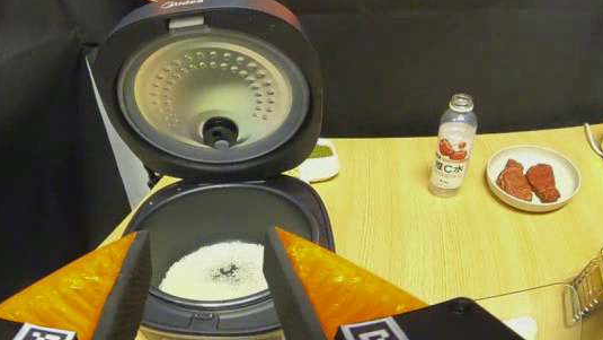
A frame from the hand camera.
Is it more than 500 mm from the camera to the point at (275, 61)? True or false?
False.
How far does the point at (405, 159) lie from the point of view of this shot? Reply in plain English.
The picture puts the point at (405, 159) at a depth of 768 mm.
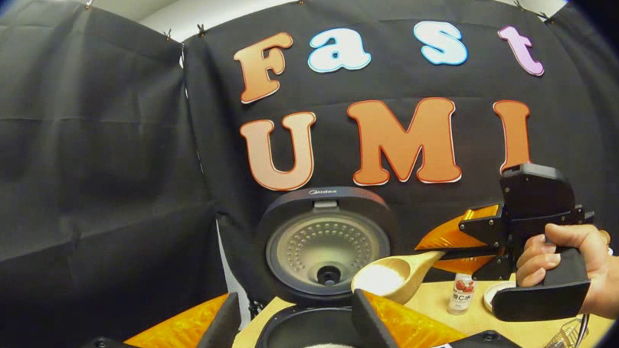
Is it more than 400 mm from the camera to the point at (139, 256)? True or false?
True.
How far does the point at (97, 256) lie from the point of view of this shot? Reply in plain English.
The picture puts the point at (97, 256) at a depth of 444 mm.
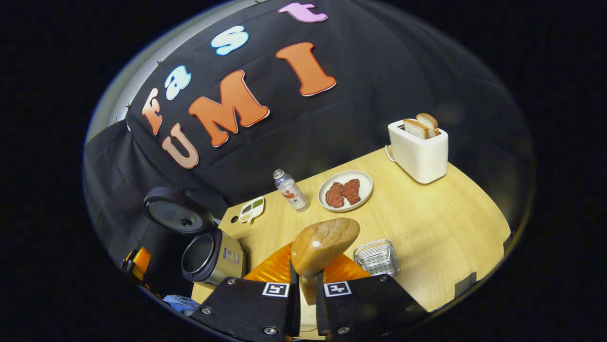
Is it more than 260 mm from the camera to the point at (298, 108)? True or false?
True.
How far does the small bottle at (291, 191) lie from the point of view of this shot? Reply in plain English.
The picture puts the small bottle at (291, 191) at a depth of 512 mm.
